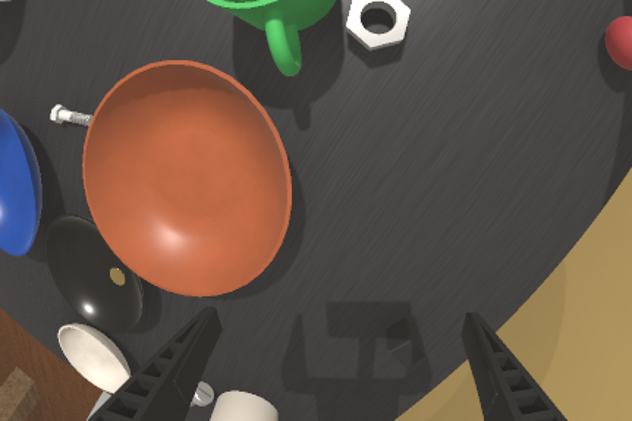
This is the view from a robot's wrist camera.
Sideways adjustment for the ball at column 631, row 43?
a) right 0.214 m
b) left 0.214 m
a)
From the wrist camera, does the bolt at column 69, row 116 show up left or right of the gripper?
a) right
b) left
b)
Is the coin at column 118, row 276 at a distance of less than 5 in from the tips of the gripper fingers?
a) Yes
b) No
b)
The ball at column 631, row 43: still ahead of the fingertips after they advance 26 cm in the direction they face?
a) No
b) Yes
a)
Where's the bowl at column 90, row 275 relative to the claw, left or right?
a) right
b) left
b)
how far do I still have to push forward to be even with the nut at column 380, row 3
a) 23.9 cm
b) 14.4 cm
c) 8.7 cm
b)
